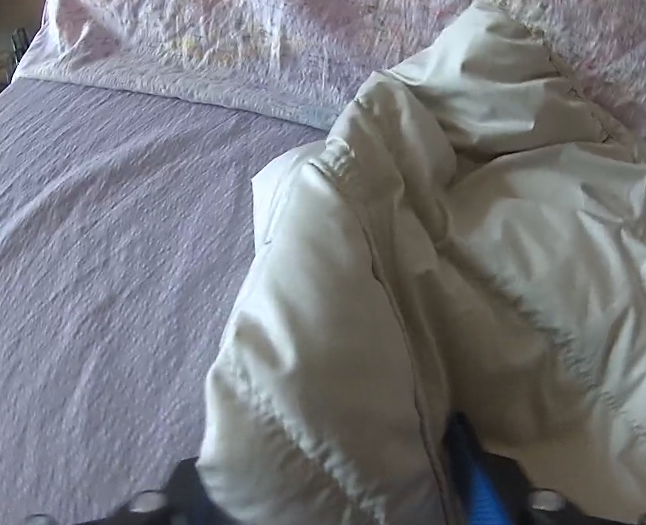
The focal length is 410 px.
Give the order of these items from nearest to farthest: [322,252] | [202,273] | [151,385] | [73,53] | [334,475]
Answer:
[334,475], [322,252], [151,385], [202,273], [73,53]

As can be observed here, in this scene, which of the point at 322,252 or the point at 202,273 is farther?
the point at 202,273

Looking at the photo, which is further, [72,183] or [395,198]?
[72,183]

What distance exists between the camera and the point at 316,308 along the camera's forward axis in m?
0.090

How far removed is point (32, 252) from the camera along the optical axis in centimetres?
17.0

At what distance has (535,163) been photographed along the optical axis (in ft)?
0.504

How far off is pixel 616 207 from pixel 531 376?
9.5cm

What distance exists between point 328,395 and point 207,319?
9.9 centimetres

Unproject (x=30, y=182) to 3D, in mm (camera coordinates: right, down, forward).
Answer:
(-172, -54, 192)

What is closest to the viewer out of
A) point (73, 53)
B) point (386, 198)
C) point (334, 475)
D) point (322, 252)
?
point (334, 475)

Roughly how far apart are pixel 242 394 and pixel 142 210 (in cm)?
14.3

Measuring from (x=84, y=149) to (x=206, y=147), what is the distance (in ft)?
0.255

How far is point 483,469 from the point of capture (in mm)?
80

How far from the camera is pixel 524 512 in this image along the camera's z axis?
63 mm

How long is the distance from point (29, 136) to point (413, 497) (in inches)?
11.47

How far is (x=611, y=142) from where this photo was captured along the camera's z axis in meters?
0.167

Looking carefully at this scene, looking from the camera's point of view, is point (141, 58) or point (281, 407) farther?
point (141, 58)

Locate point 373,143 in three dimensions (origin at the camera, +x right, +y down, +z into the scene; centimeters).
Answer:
(1.6, -3.9, 12.9)

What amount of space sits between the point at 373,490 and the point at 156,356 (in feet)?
0.365

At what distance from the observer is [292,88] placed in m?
0.242

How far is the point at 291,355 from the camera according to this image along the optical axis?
8.3 centimetres

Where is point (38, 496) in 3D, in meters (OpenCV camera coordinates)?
(-0.119, 0.087, 0.115)

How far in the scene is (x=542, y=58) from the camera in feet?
0.496
